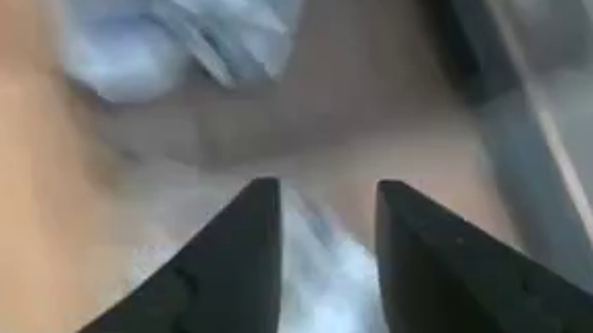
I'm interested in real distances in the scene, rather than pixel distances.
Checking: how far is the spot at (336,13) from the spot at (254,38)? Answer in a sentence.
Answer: The actual distance between the spot at (336,13) and the spot at (254,38) is close to 0.05m.
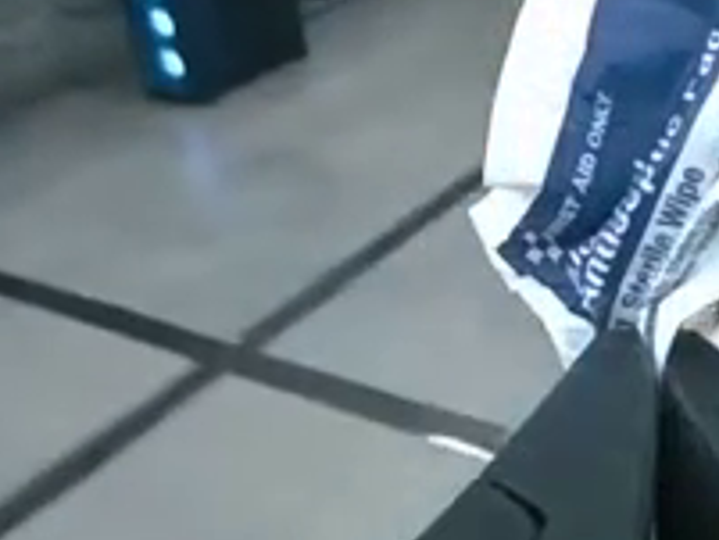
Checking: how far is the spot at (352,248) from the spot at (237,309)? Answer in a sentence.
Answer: The actual distance between the spot at (352,248) and the spot at (237,309) is close to 0.26m.
